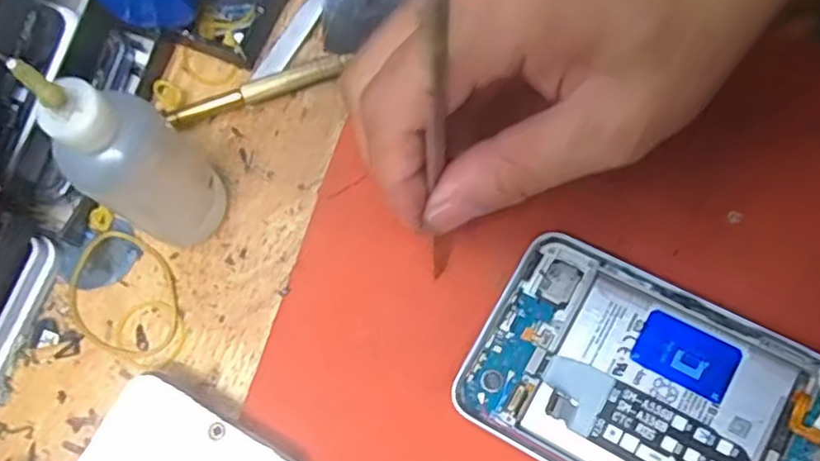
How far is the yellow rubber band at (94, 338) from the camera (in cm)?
26.8
